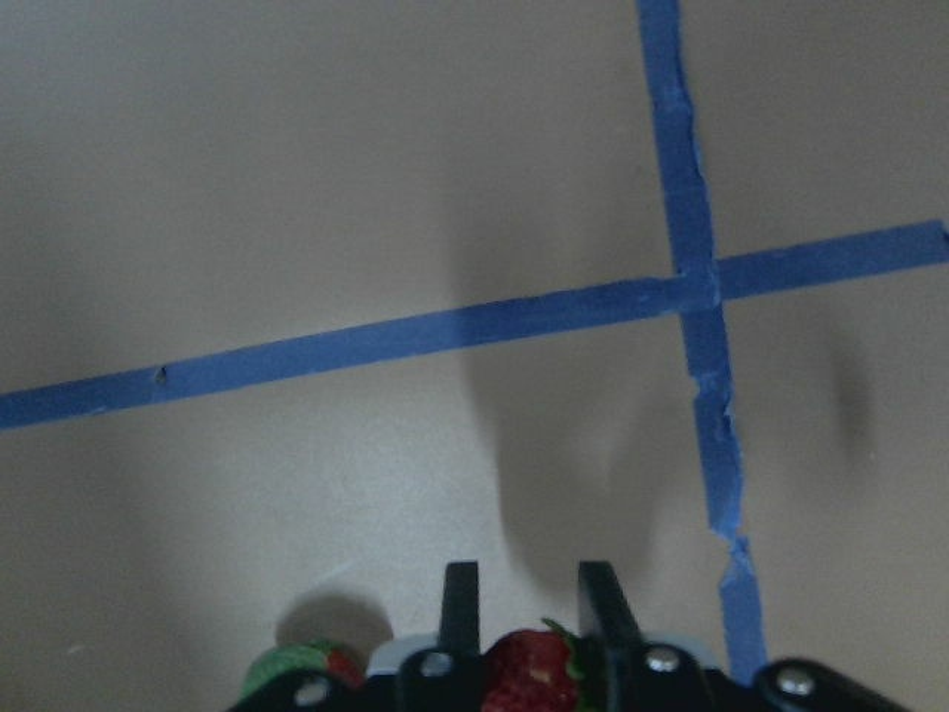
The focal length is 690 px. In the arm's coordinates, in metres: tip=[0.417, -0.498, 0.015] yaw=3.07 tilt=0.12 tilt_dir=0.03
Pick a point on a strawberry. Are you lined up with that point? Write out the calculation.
Strawberry: at (541, 671)
Spot straight below the gripper: (528, 606)
Offset right in the picture ≈ 0.004 m
Offset up in the picture ≈ 0.001 m
Picture right, in the arm's axes = (cos(yaw), sin(yaw)) = (cos(3.07), sin(3.07)) = (-0.997, 0.072)
Picture up, in the arm's axes = (-sin(yaw), cos(yaw)) = (-0.072, -0.997)
Move = offset right * picture right + offset up * picture up = 0.004 * (-0.997, 0.072) + 0.001 * (-0.072, -0.997) = (-0.004, -0.001) m
Target = tip + move = (0.417, -0.498) + (-0.004, -0.001) = (0.413, -0.499) m
Distance to move = sqrt((-0.004)^2 + (-0.001)^2) = 0.004 m
Lined up (within 0.02 m)? 0.004 < 0.02, so yes
